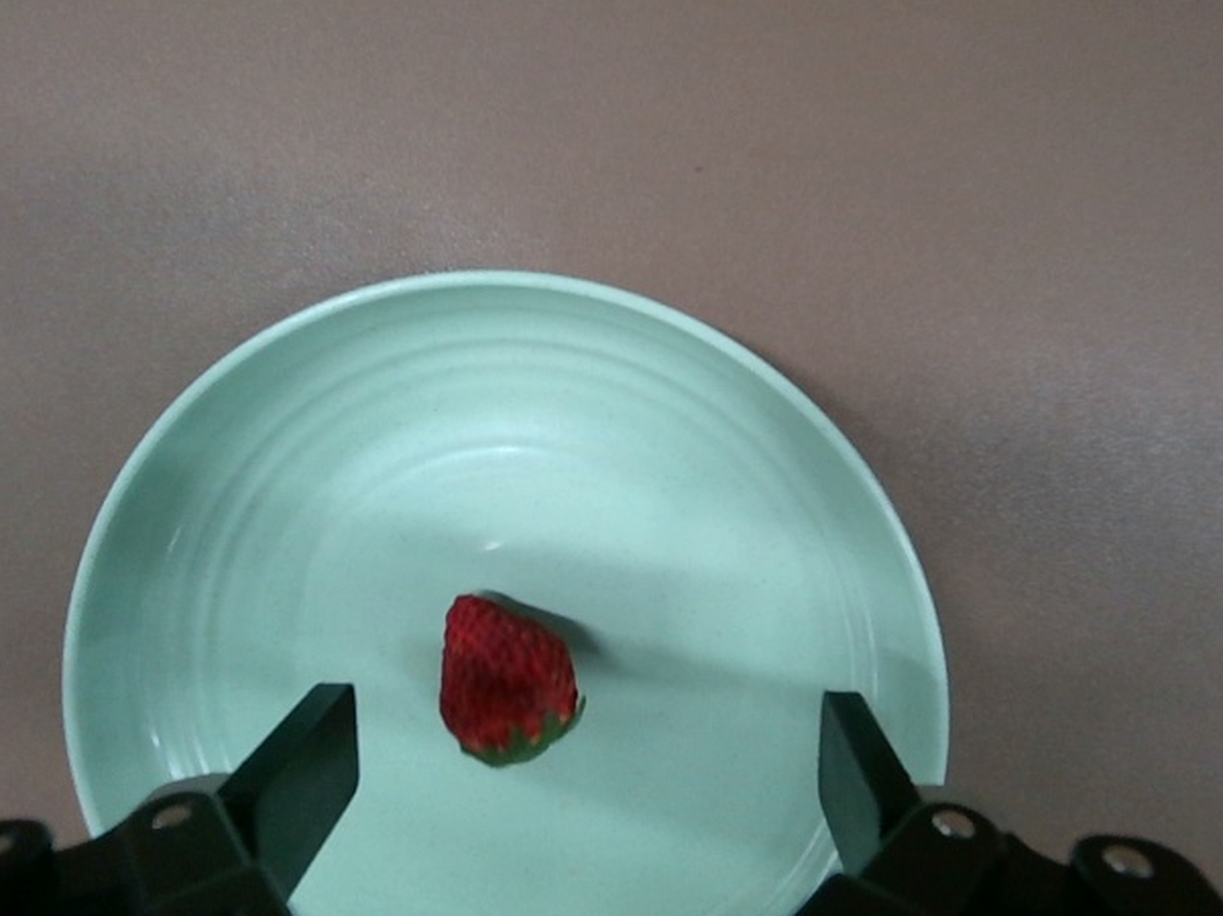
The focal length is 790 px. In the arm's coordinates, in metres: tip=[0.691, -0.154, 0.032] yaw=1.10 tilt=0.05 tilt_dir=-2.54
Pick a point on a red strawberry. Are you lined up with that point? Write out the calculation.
Red strawberry: pixel (507, 701)
Spot straight below the gripper: (602, 680)
Offset right in the picture ≈ -0.019 m
Offset up in the picture ≈ 0.004 m
Picture right, in the arm's axes = (cos(yaw), sin(yaw)) = (cos(1.10), sin(1.10)) = (0.454, 0.891)
Picture up, in the arm's axes = (-sin(yaw), cos(yaw)) = (-0.891, 0.454)
Move = offset right × picture right + offset up × picture up = -0.019 × (0.454, 0.891) + 0.004 × (-0.891, 0.454) = (-0.012, -0.015) m
New position = tip + move = (0.691, -0.154) + (-0.012, -0.015) = (0.679, -0.169) m
Distance to move = √((-0.012)² + (-0.015)²) = 0.019 m
Lined up (within 0.02 m)? 0.019 < 0.02, so yes
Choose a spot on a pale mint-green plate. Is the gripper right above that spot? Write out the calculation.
Pale mint-green plate: pixel (554, 442)
Spot straight below the gripper: (602, 680)
Offset right in the picture ≈ -0.010 m
Offset up in the picture ≈ 0.059 m
Picture right, in the arm's axes = (cos(yaw), sin(yaw)) = (cos(1.10), sin(1.10)) = (0.454, 0.891)
Picture up, in the arm's axes = (-sin(yaw), cos(yaw)) = (-0.891, 0.454)
Move = offset right × picture right + offset up × picture up = -0.010 × (0.454, 0.891) + 0.059 × (-0.891, 0.454) = (-0.057, 0.018) m
New position = tip + move = (0.691, -0.154) + (-0.057, 0.018) = (0.634, -0.136) m
Distance to move = √((-0.057)² + 0.018²) = 0.060 m
Lined up (within 0.02 m)? 0.060 ≥ 0.02, so no
